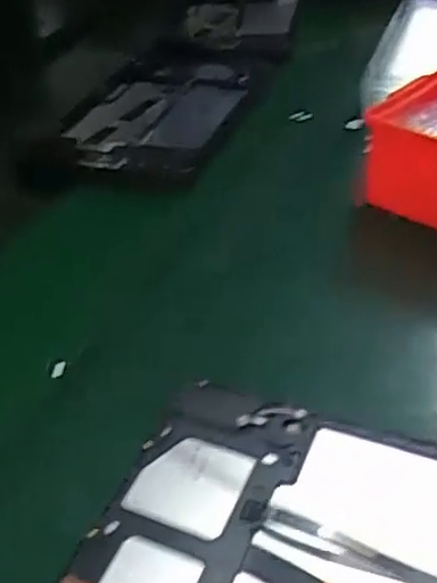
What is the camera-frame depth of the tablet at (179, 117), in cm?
64.6
